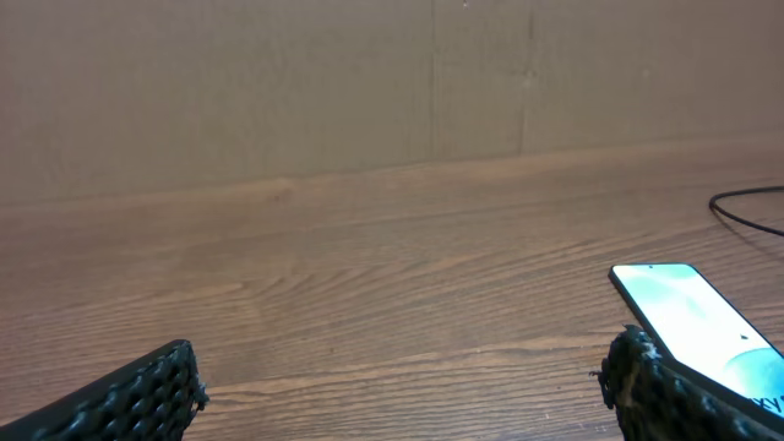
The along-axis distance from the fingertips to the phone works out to 15.9 cm.
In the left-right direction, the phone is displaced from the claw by 23.4 cm to the right.
